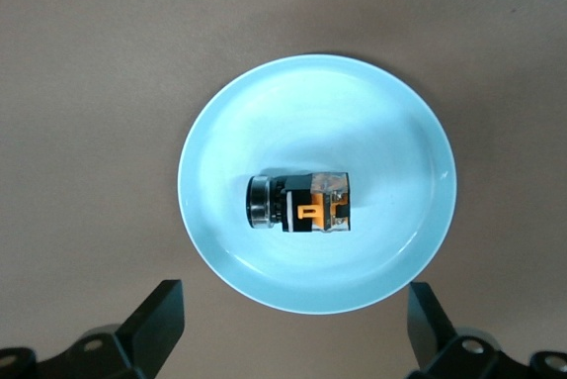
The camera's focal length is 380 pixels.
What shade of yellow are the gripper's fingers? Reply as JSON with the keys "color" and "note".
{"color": "black", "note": "The gripper's fingers are black, not yellow."}
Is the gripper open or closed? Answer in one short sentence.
The gripper is open.
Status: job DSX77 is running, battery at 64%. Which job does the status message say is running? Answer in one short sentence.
The job running is DSX77.
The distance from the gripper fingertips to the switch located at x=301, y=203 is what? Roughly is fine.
Approximately 0.08m.
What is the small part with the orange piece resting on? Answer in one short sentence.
It is resting on a round, light blue plate.
